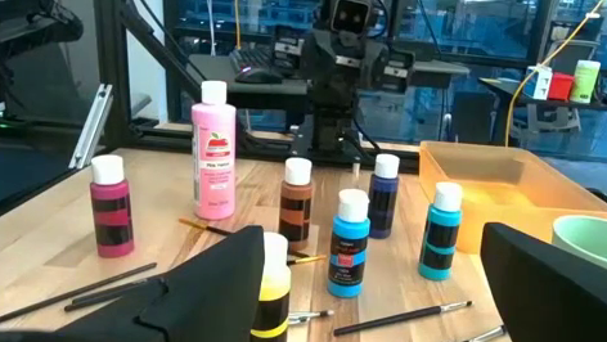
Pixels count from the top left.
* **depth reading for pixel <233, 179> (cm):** 52.2
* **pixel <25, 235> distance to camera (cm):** 46.7
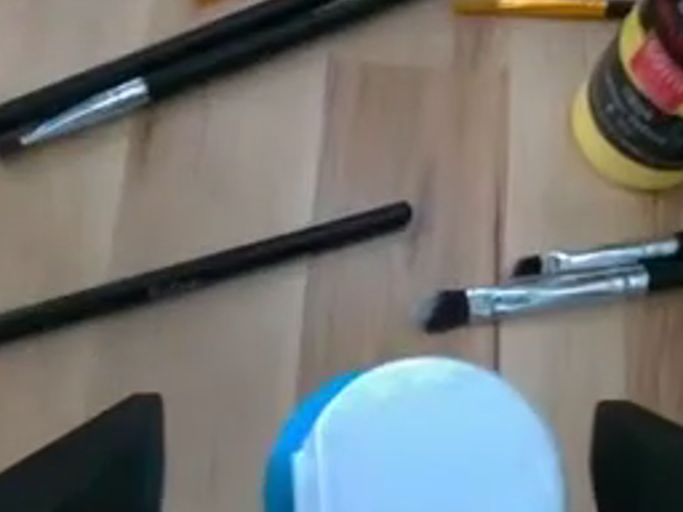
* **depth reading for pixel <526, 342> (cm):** 19.2
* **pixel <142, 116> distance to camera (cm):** 20.2
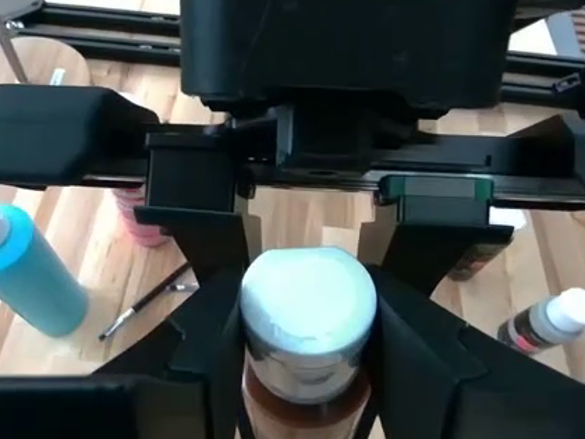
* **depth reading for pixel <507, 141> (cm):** 12.9
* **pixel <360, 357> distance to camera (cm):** 9.2
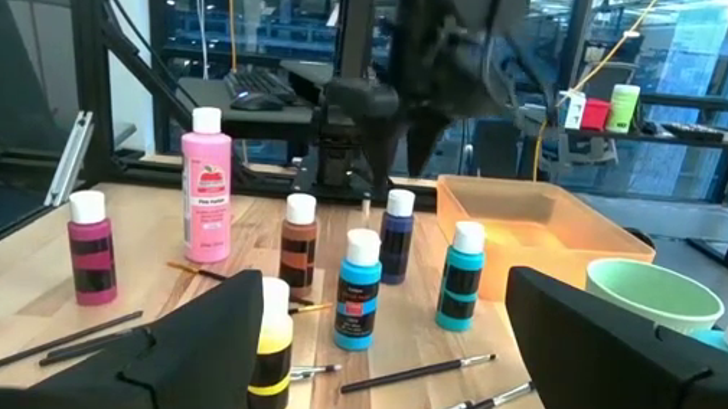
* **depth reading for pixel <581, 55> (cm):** 355.2
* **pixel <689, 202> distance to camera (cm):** 370.3
